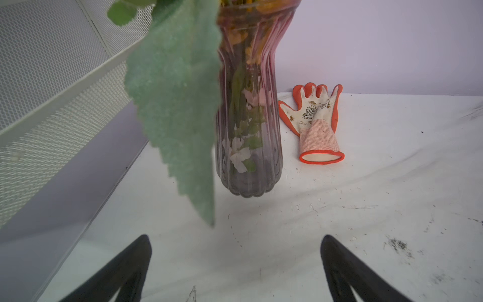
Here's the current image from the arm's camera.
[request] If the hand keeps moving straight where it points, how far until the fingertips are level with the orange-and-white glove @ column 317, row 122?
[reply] 23.3 centimeters
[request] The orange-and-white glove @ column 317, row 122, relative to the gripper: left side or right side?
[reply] right
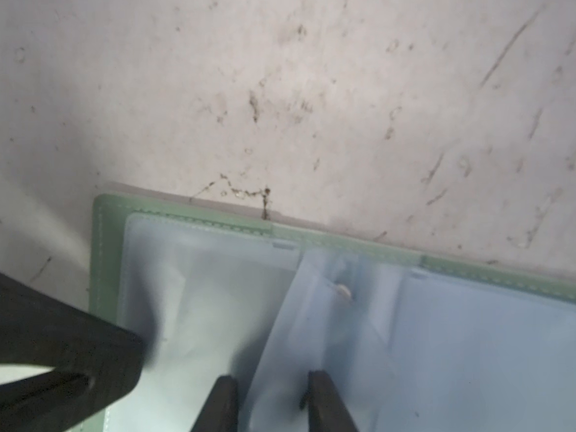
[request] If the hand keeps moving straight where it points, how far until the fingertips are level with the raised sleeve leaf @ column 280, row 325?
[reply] 1.2 centimeters
